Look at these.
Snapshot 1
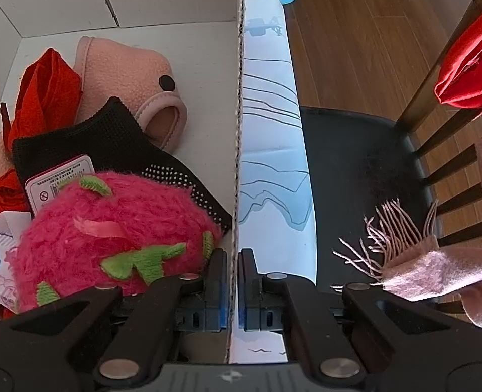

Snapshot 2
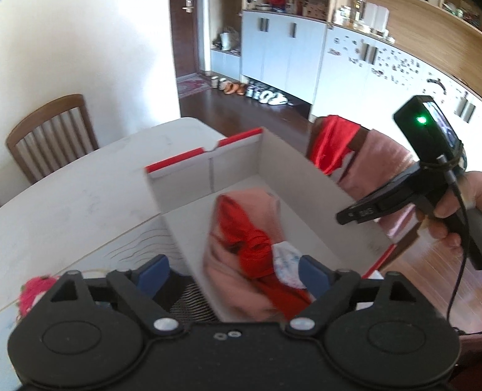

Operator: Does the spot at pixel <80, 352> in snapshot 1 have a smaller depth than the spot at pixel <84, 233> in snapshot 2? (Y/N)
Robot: Y
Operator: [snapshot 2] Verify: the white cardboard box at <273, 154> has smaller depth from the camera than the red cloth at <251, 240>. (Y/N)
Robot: N
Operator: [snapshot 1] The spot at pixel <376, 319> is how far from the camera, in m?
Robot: 0.072 metres
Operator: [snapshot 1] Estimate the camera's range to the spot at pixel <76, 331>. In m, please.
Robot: 0.068 metres
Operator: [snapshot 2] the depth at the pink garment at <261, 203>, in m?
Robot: 0.316 metres
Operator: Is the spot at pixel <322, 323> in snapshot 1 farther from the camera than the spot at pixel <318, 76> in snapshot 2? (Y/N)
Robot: N
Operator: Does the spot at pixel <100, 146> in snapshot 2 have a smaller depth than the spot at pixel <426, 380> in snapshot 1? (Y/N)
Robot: N
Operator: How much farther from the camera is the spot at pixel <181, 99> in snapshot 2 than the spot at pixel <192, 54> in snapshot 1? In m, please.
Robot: 2.006 metres
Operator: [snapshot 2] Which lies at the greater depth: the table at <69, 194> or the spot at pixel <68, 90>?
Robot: the spot at pixel <68, 90>
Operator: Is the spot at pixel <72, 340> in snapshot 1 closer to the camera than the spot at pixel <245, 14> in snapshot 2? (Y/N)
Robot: Y
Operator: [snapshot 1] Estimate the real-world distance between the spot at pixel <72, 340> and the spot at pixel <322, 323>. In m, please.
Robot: 0.052 metres
